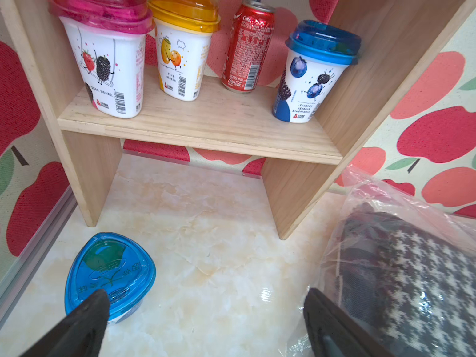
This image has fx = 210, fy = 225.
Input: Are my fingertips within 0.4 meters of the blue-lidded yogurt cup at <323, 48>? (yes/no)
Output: Yes.
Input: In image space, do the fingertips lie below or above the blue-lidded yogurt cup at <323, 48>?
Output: Below.
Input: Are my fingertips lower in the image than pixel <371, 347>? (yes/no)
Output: No.
